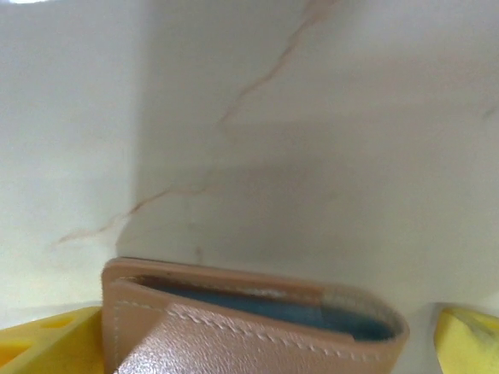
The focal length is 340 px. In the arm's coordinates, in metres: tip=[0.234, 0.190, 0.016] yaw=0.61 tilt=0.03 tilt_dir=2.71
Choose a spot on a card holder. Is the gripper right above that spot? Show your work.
Card holder: at (255, 353)
Going straight down, the gripper lands at: (276, 324)
Gap right in the image ≈ -0.004 m
Gap up in the image ≈ 0.006 m, after correcting for the viewing angle (in raw pixels, the point is below the landing spot)
Image right, in the arm's axes = (cos(yaw), sin(yaw)) = (cos(0.61), sin(0.61)) = (0.820, 0.573)
Image up, in the arm's axes = (-sin(yaw), cos(yaw)) = (-0.573, 0.820)
Move = gap right * image right + gap up * image up = -0.004 * (0.820, 0.573) + 0.006 * (-0.573, 0.820) = (-0.007, 0.003) m
New position = tip + move = (0.234, 0.190) + (-0.007, 0.003) = (0.227, 0.193) m
Distance to move = sqrt((-0.007)^2 + 0.003^2) = 0.008 m
Lined up (within 0.02 m)? 0.008 < 0.02, so yes
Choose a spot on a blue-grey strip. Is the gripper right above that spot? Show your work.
Blue-grey strip: at (283, 312)
Going straight down, the gripper lands at: (276, 324)
Gap right in the image ≈ 0.002 m
Gap up in the image ≈ 0.008 m
Image right, in the arm's axes = (cos(yaw), sin(yaw)) = (cos(0.61), sin(0.61)) = (0.820, 0.573)
Image up, in the arm's axes = (-sin(yaw), cos(yaw)) = (-0.573, 0.820)
Move = gap right * image right + gap up * image up = 0.002 * (0.820, 0.573) + 0.008 * (-0.573, 0.820) = (-0.003, 0.008) m
New position = tip + move = (0.234, 0.190) + (-0.003, 0.008) = (0.231, 0.198) m
Distance to move = sqrt((-0.003)^2 + 0.008^2) = 0.009 m
Lined up (within 0.02 m)? 0.009 < 0.02, so yes
